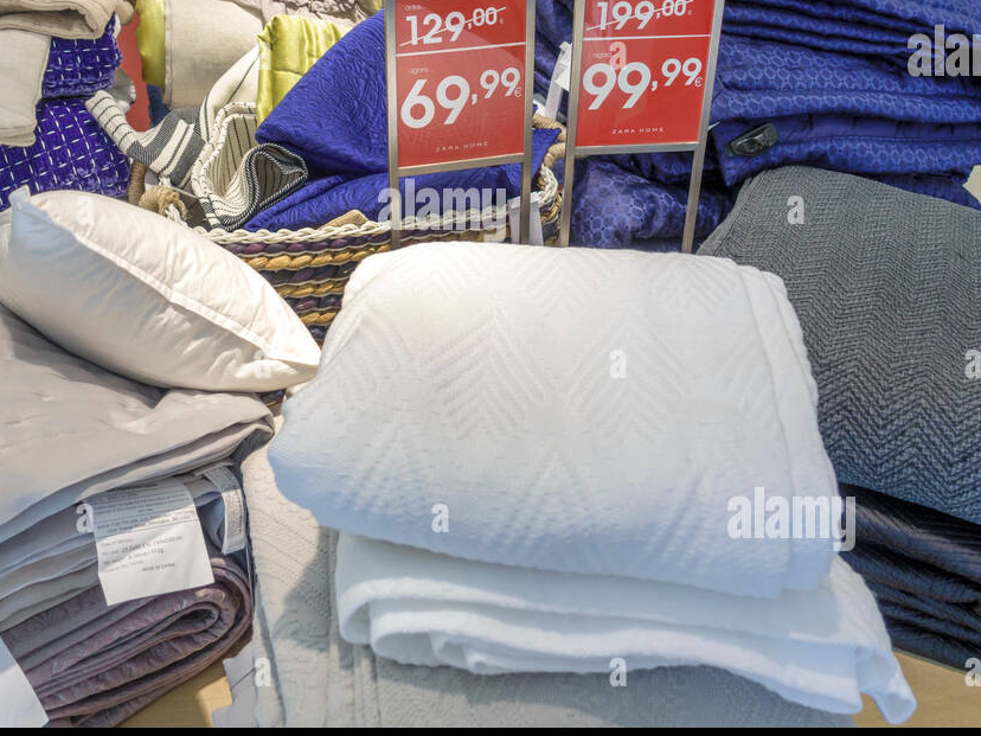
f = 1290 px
If you measured from the camera, would the gray folded blanket at x=443, y=691 or the metal sign stand at x=658, y=146 be closer? -> The gray folded blanket.
depth check: the woven wicker basket at x=353, y=242 vs the surface at x=545, y=496, which is farther -> The woven wicker basket at x=353, y=242.
Checking: how far is the navy blue blanket at x=813, y=65 from my camera right now? -> 1273 millimeters.
Are the camera and the surface at x=527, y=667 less than 600 millimeters apart? -> No.
Tell me the distance between the camera and the surface at x=467, y=581. -> 787 millimeters.
